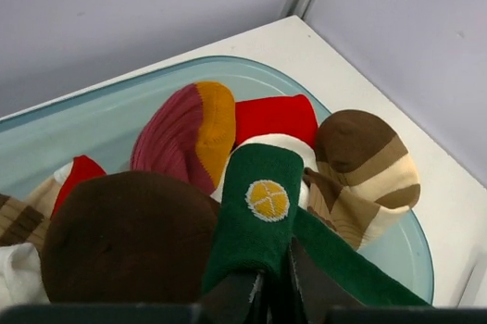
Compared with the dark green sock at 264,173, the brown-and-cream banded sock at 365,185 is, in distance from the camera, farther.
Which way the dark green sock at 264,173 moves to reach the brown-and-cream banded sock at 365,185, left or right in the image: right.
